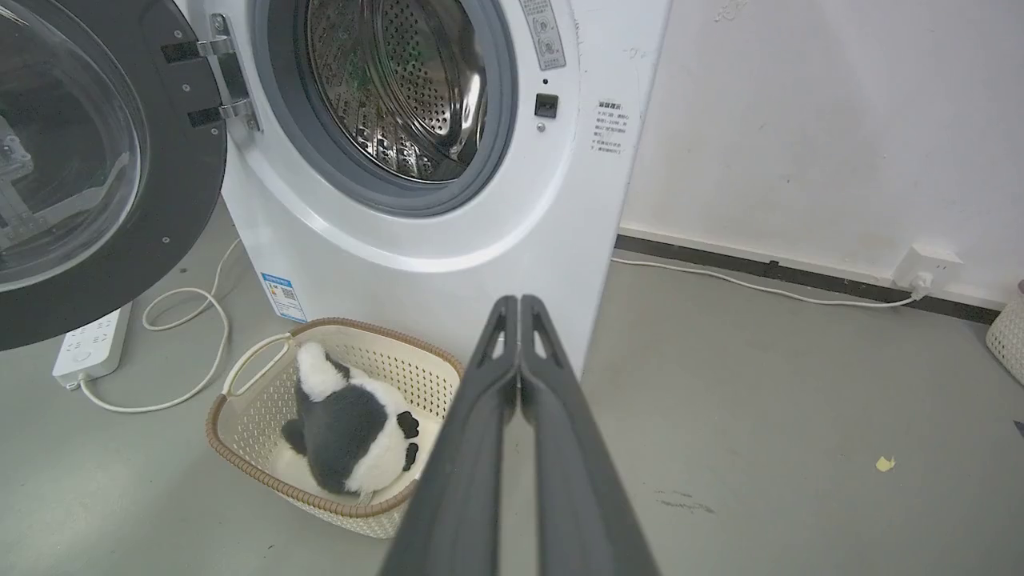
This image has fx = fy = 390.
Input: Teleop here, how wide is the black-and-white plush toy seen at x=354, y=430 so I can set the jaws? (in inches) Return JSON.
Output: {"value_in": 7.7}
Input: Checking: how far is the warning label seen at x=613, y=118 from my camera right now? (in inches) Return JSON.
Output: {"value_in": 14.5}
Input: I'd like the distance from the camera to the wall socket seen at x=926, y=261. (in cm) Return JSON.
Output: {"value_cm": 80.8}
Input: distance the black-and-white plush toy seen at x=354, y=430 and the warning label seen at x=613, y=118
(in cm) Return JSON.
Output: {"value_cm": 47.3}
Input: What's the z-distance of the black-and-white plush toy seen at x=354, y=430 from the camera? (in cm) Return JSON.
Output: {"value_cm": 50.2}
